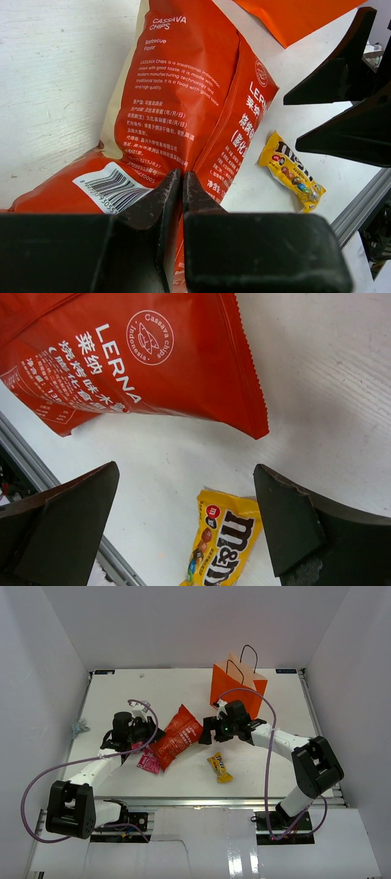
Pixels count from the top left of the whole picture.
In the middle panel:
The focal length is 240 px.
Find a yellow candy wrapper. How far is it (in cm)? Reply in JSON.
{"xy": [226, 543], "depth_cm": 20.1}
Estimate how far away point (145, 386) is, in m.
0.137
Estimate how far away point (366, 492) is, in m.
0.168
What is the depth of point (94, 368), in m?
0.144
